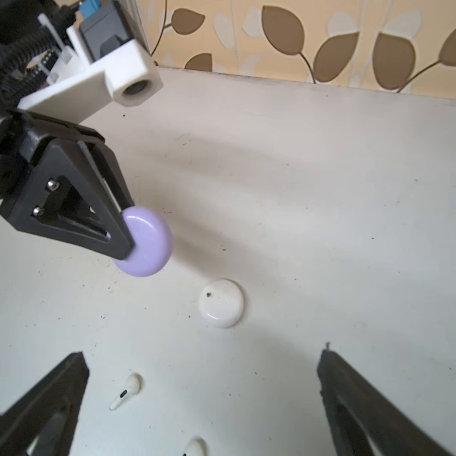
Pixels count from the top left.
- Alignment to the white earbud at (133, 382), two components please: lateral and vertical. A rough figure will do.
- left: 7 centimetres and down: 16 centimetres
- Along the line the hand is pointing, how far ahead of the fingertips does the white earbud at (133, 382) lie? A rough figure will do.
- 10 centimetres
